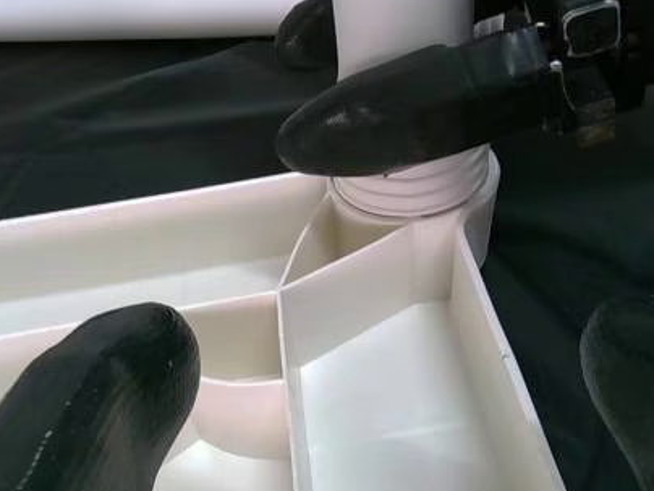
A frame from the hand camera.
Looking at this photo, what's the depth of the spot at (583, 117)?
Somewhere near 15.7cm.
Guess how far the spot at (154, 337) is from the lens.
Its depth is about 8.6cm.
What depth does the camera see the spot at (44, 282) at?
25.1cm from the camera.
